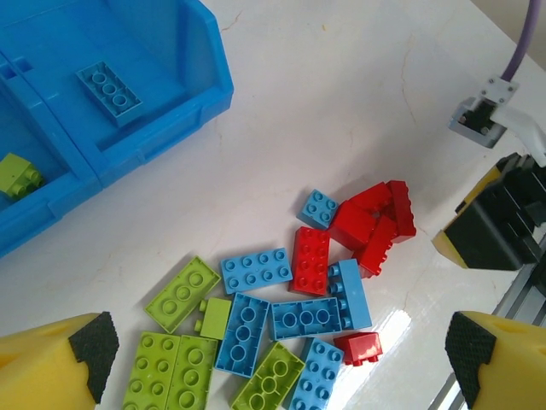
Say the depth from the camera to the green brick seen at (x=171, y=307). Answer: 29.2 centimetres
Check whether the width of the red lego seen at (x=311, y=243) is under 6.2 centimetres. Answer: yes
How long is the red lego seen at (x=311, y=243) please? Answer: 6.4 centimetres
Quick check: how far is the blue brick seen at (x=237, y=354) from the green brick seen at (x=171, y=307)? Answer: 7.0 centimetres
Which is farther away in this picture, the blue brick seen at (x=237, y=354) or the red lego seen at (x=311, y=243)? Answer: the red lego
